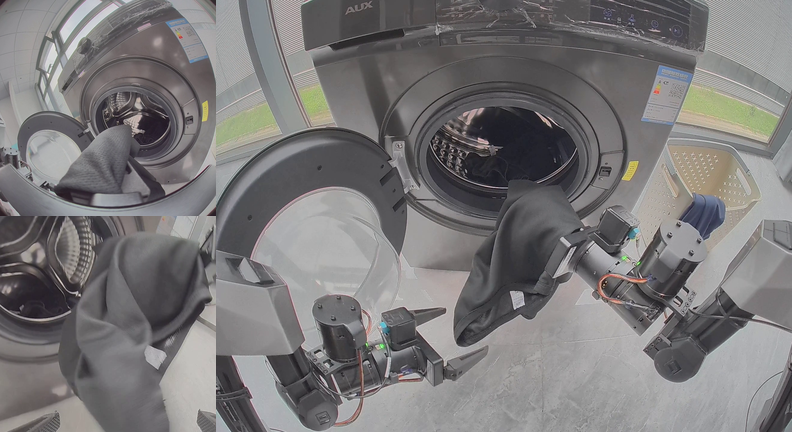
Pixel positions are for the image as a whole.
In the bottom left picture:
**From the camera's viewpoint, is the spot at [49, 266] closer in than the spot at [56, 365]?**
no

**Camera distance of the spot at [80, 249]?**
58.2 cm

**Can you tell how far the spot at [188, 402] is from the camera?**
62.1 cm

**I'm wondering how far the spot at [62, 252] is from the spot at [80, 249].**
8.6 cm

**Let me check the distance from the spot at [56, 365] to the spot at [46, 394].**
12.7 cm

